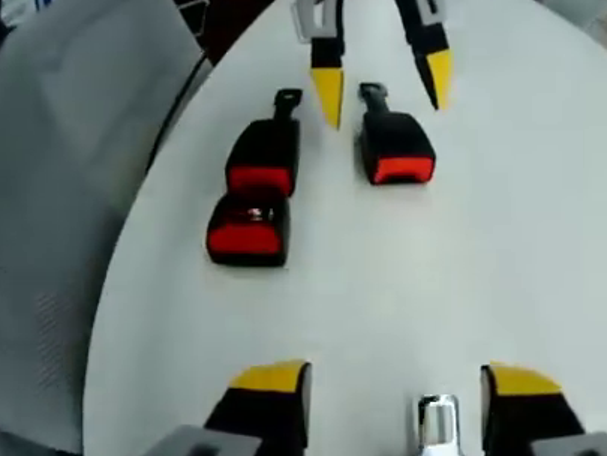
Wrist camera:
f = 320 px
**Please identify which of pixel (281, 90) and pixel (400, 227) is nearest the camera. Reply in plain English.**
I'd say pixel (400, 227).

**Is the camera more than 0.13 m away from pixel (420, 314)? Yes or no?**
yes

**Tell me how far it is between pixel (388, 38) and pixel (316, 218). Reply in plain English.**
Around 0.375 m.

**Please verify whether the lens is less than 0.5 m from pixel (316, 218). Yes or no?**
yes

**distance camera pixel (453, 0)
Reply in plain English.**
Looks like 0.654 m.

